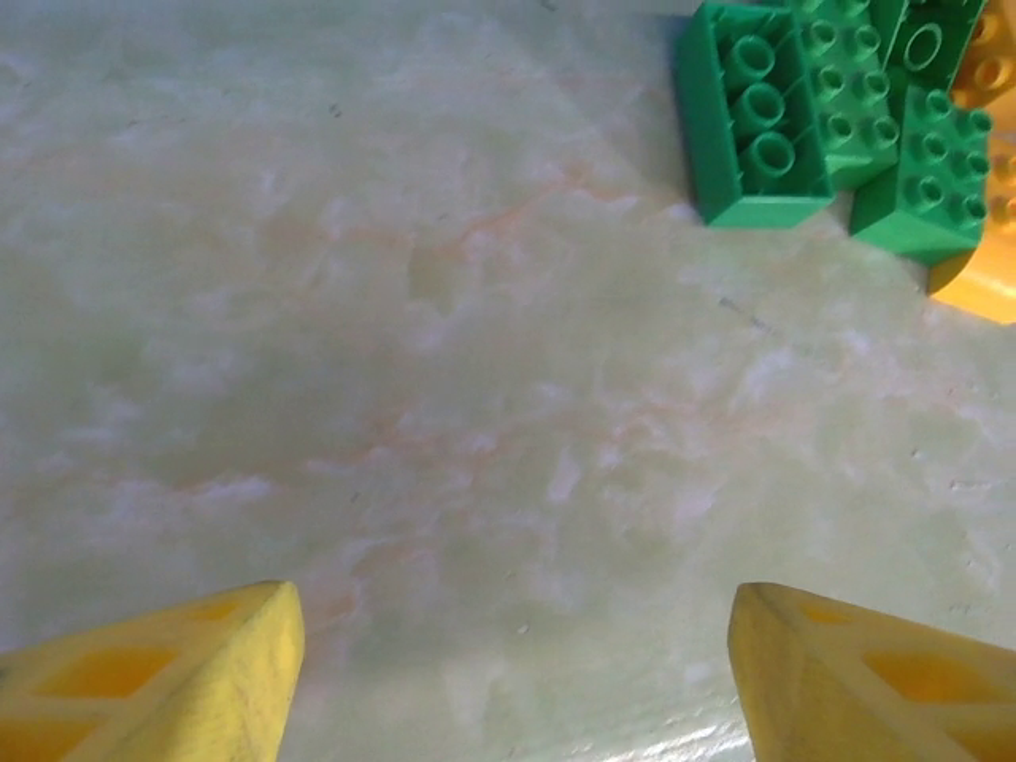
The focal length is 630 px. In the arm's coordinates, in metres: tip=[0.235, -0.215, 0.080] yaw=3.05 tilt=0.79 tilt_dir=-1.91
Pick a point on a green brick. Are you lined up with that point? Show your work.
Green brick: at (746, 99)
Going straight down, the gripper lands at: (452, 561)
Gap right in the picture ≈ 0.077 m
Gap up in the picture ≈ 0.130 m
Picture right, in the arm's axes = (cos(yaw), sin(yaw)) = (cos(3.05), sin(3.05)) = (-0.996, 0.091)
Picture up, in the arm's axes = (-sin(yaw), cos(yaw)) = (-0.091, -0.996)
Move = gap right × picture right + gap up × picture up = 0.077 × (-0.996, 0.091) + 0.130 × (-0.091, -0.996) = (-0.089, -0.122) m
Goal = tip + move = (0.235, -0.215) + (-0.089, -0.122) = (0.146, -0.337) m
Distance to move = √((-0.089)² + (-0.122)²) = 0.151 m
Lined up (within 0.02 m)? 0.151 ≥ 0.02, so no
